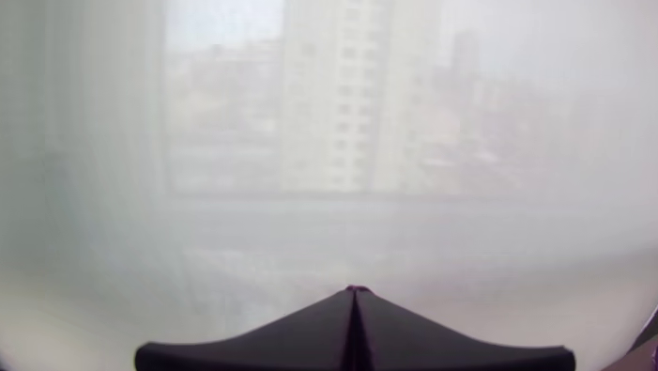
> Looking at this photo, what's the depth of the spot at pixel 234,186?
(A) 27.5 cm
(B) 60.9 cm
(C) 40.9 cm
A
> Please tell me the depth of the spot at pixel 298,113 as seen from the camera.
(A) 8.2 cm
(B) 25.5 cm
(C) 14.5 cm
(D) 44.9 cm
B
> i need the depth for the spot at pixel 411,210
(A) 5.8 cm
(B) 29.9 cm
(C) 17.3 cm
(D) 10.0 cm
B
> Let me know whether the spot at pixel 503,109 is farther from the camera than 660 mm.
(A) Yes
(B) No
B
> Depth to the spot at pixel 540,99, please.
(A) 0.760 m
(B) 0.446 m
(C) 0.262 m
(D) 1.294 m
C
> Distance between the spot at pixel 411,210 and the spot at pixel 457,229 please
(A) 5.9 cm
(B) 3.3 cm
A
